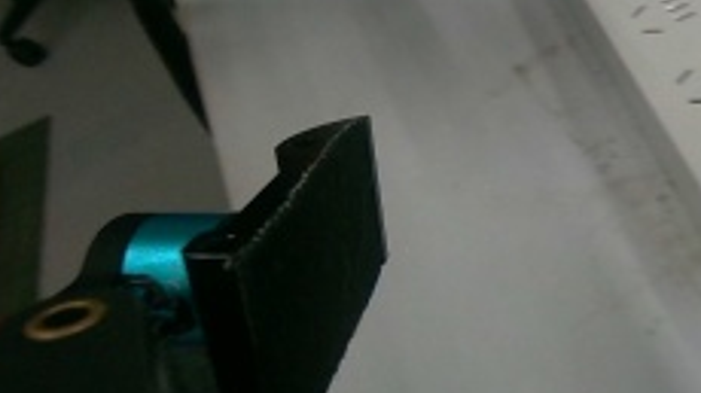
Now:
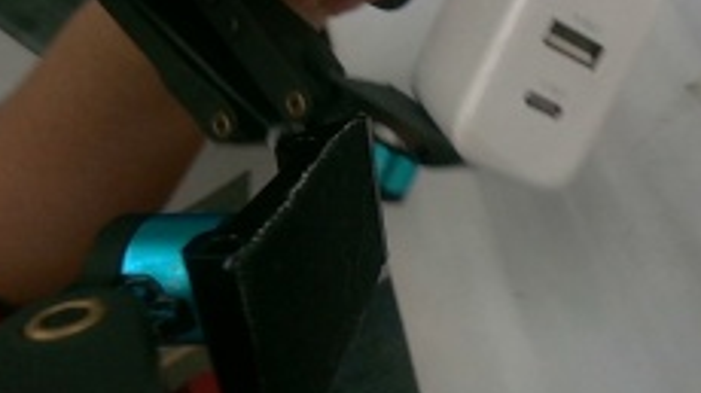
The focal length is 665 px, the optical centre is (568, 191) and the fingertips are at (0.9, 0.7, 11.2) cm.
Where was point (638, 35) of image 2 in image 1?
[481, 14]
